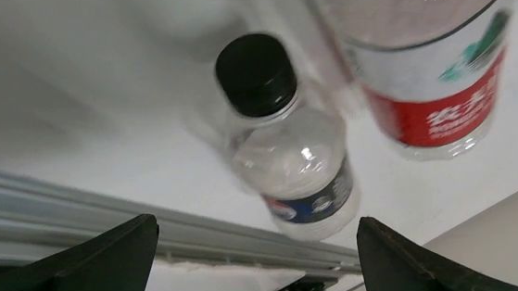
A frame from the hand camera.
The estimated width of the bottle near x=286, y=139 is 5.4 centimetres.
